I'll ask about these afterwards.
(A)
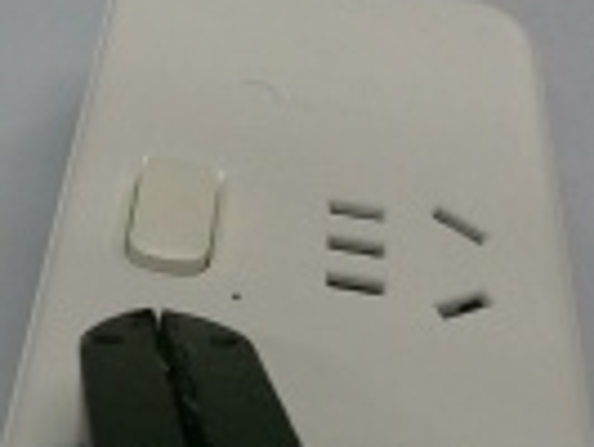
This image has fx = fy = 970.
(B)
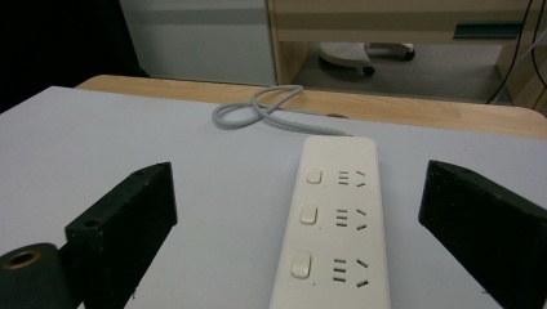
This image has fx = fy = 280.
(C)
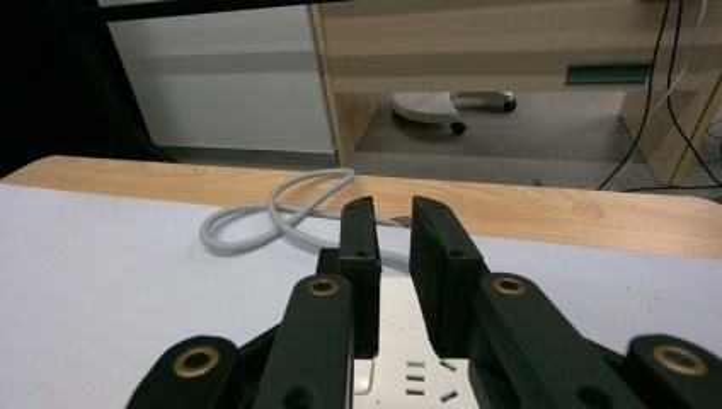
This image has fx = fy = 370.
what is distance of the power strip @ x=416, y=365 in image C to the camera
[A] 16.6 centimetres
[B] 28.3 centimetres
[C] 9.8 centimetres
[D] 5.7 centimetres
A
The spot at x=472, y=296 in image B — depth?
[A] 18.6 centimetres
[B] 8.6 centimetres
A
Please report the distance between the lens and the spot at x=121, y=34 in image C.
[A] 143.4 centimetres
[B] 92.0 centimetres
A
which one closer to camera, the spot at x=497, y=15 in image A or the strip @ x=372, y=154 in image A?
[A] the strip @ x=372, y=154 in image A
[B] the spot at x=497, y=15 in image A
A
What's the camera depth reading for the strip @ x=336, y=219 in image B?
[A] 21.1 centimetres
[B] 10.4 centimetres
A
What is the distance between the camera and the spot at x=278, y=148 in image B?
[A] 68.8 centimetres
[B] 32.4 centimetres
B
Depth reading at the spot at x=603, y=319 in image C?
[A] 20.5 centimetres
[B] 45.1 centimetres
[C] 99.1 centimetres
A
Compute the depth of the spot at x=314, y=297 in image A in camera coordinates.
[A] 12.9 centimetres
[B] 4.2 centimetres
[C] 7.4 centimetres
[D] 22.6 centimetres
A
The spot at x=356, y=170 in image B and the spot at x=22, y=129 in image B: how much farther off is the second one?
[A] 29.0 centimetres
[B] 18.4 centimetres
B
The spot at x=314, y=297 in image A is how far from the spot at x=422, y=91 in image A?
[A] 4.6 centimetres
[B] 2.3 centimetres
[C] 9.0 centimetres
A
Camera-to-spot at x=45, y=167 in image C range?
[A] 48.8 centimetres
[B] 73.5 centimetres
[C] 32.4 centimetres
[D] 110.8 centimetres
A
